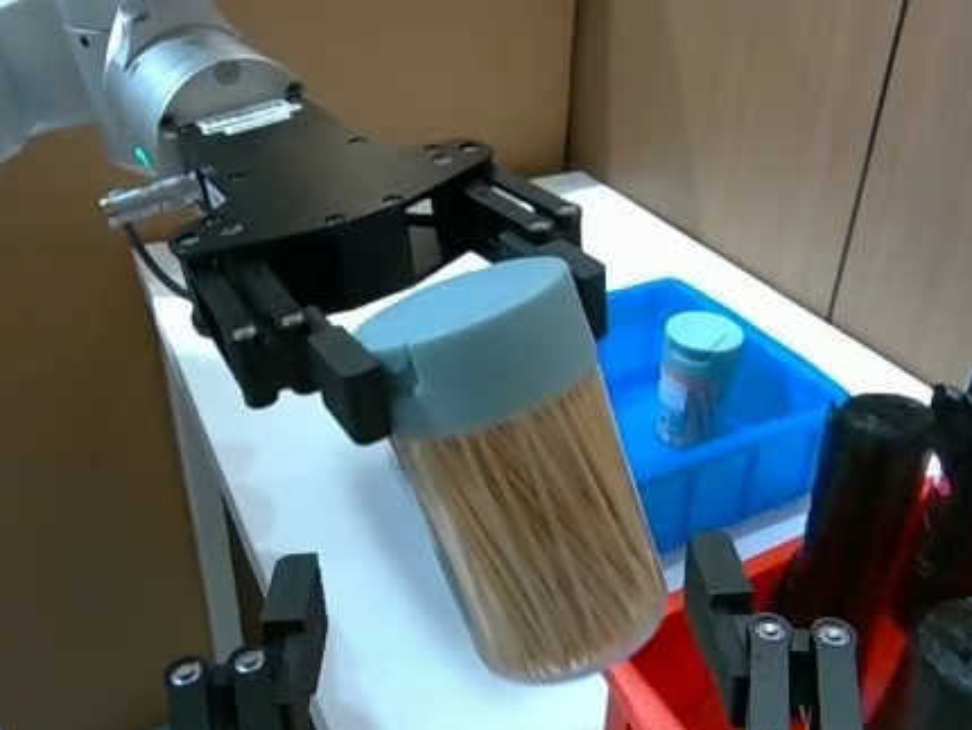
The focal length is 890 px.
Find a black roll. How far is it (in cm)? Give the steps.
Position in the image: (878, 435)
Opposite edges: (812, 503), (904, 527)
Size in the image = √((904 - 812)² + (527 - 503)²) = 95 px
True size ≈ 3.6 cm
Distance from the camera = focal length · true size / size in the image = 890 · 3.6 / 95 = 33.7 cm
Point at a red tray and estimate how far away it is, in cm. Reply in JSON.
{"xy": [665, 717], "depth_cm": 33.3}
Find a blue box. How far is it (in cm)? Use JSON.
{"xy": [747, 471], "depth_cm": 50.4}
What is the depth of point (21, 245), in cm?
74.5
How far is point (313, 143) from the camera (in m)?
0.265
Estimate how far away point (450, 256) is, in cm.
24.5
